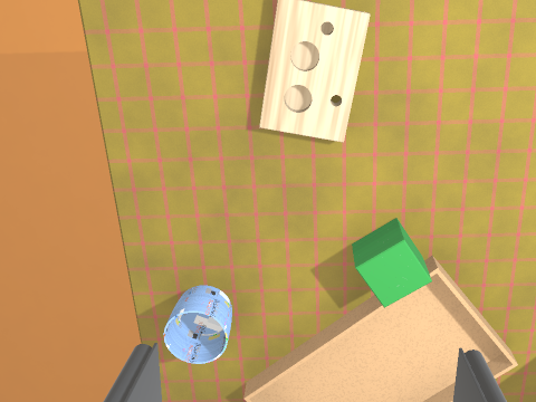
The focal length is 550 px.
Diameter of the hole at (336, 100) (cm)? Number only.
0.8
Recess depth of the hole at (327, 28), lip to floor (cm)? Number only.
1.0
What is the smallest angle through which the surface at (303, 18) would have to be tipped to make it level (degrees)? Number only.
0
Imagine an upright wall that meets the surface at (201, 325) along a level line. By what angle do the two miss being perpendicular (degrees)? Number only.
0
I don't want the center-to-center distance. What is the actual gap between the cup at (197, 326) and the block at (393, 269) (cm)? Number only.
11.8
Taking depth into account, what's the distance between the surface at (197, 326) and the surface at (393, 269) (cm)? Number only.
18.8
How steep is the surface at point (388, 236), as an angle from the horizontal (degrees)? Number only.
90
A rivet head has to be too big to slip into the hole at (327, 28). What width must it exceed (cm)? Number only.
0.9
